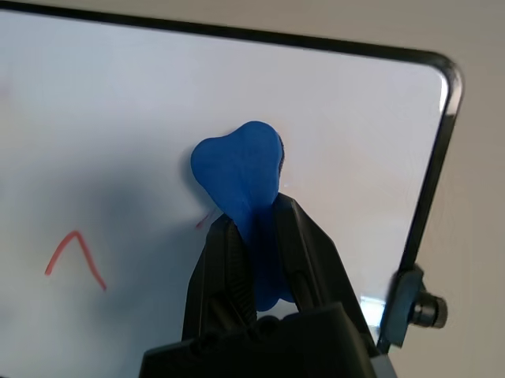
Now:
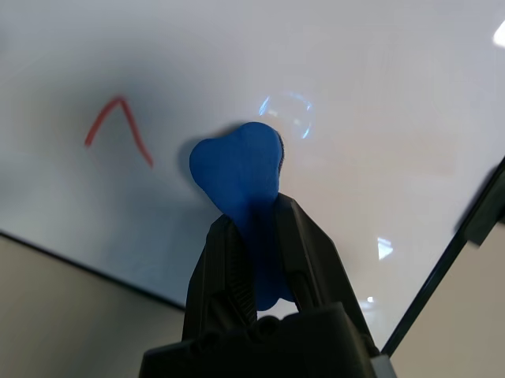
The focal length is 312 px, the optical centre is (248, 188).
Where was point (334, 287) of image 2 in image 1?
on the gripper
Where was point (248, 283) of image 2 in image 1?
on the gripper
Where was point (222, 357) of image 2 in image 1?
on the gripper
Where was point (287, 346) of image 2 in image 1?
on the gripper
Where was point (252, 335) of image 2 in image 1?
on the gripper
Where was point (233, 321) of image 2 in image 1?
on the gripper
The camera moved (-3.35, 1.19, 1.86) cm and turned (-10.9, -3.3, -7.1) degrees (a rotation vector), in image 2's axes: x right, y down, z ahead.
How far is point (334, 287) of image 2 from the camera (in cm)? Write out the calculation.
Same point in image 1: it moves with the camera, so can't triangulate
Depth ≈ 8.0 cm
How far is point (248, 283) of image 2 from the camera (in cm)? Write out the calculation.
Same point in image 1: it moves with the camera, so can't triangulate
Depth ≈ 10.7 cm
